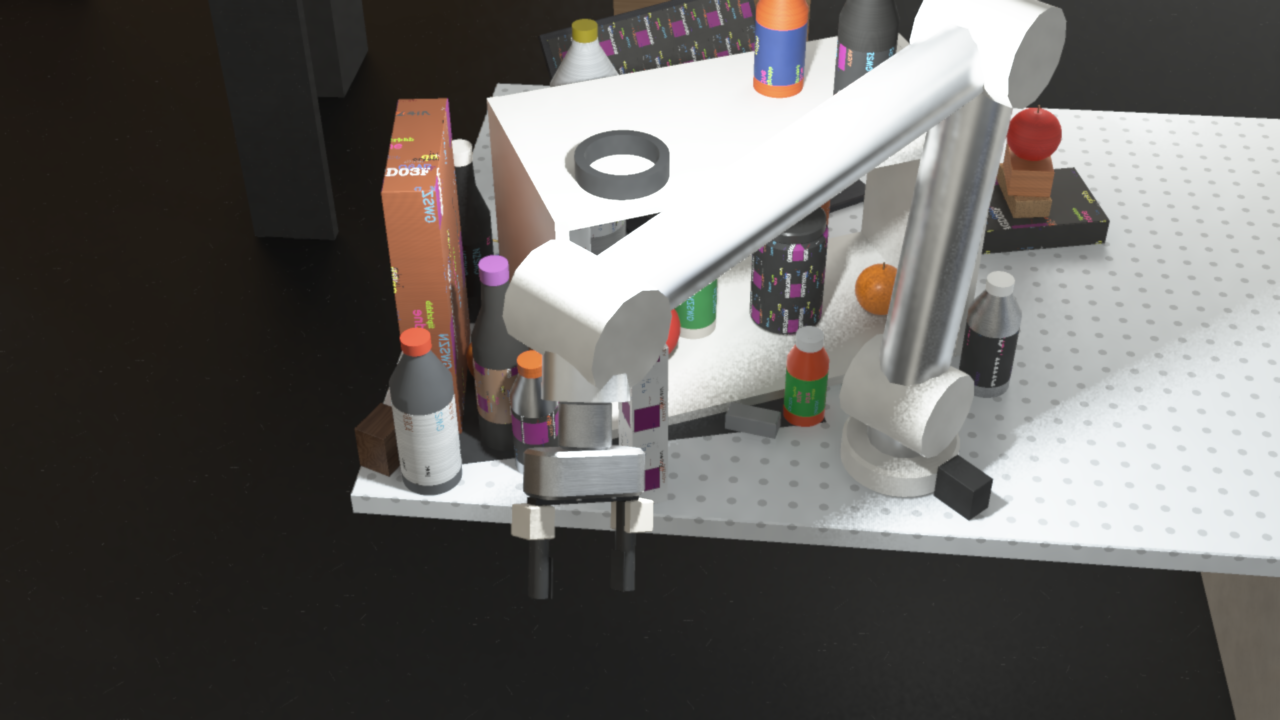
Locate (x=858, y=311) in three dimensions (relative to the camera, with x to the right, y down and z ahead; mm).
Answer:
(264, -59, 1869)

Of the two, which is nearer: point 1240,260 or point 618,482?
point 618,482

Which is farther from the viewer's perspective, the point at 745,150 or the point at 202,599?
the point at 202,599

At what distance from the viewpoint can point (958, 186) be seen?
4.779 ft

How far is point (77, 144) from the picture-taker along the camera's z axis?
3739 millimetres

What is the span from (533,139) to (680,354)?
32.8 cm

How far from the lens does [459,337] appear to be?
1724 mm

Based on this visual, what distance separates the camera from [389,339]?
3142 millimetres

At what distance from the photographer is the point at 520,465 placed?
5.461 ft

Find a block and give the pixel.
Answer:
(963, 487)

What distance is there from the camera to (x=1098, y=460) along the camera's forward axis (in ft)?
5.519

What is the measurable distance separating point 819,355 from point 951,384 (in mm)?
164

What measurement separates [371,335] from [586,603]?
0.859 meters

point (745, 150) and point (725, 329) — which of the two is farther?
point (725, 329)

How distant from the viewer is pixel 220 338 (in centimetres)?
314.9

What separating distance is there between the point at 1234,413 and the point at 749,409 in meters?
0.548

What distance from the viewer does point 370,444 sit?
1651mm

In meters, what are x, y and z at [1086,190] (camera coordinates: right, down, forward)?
(0.586, -0.222, 2.032)
